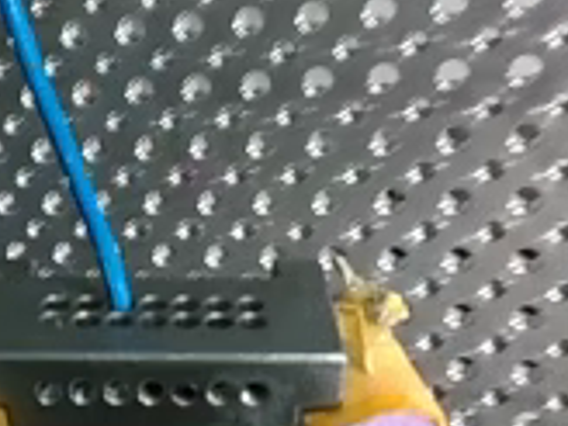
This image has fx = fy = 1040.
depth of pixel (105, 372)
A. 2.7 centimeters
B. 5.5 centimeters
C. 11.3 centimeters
C. 11.3 centimeters
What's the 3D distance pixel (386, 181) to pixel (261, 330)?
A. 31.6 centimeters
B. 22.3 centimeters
B. 22.3 centimeters
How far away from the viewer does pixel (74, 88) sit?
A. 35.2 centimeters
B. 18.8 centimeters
A. 35.2 centimeters
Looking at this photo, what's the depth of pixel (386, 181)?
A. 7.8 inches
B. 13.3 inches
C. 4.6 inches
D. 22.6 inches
B. 13.3 inches
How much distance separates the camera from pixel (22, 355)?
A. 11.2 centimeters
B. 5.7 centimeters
A. 11.2 centimeters
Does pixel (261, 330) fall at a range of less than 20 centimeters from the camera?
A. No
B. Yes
B. Yes
